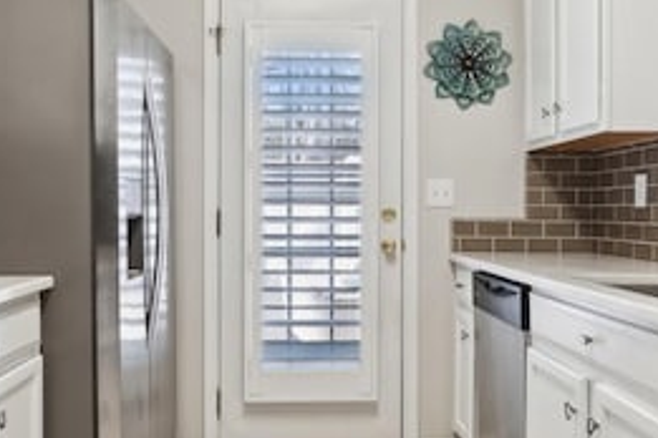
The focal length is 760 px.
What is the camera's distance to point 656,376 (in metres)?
1.51

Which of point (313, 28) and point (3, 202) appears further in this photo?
point (313, 28)

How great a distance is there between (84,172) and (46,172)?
0.11m

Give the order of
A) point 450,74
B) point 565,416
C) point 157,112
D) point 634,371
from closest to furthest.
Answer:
1. point 634,371
2. point 565,416
3. point 157,112
4. point 450,74

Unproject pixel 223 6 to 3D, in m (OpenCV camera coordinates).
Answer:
(-0.45, -0.90, 3.21)

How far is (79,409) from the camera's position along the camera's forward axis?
7.22ft

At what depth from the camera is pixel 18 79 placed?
7.08 feet

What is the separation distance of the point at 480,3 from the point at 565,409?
6.33 feet

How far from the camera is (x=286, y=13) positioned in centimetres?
322

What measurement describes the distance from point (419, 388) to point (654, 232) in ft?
3.82

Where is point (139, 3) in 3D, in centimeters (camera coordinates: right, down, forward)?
(-80, -91, 319)

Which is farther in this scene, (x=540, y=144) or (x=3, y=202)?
(x=540, y=144)

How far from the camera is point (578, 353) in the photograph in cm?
192

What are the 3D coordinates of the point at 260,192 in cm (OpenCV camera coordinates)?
(-29, -11, 321)

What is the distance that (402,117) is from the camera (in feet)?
10.7

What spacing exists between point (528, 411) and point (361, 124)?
4.70 ft

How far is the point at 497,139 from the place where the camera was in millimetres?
3312

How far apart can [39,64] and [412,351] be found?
1.92 metres

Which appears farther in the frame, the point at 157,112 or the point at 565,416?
the point at 157,112

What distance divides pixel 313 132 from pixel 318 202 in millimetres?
299

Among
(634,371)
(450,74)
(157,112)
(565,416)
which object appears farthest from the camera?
(450,74)

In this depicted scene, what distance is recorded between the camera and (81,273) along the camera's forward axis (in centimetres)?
218

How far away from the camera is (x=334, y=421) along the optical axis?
3277mm
